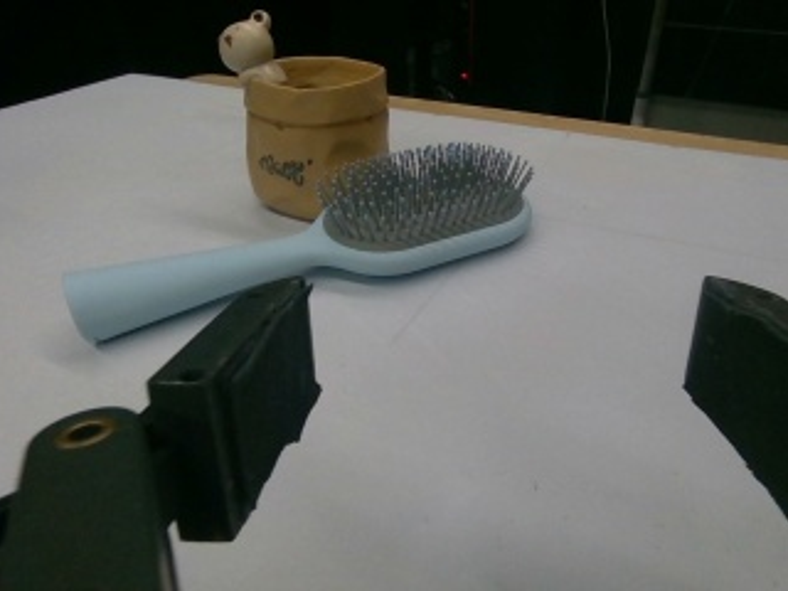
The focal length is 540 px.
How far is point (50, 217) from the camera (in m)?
0.321
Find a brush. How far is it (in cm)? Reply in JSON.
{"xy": [427, 205], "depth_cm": 25.8}
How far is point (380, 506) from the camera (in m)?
0.162
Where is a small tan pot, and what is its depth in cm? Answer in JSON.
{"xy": [318, 116], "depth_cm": 27.0}
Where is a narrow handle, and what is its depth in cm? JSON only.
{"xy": [121, 296], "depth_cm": 22.0}
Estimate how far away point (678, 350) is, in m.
0.216
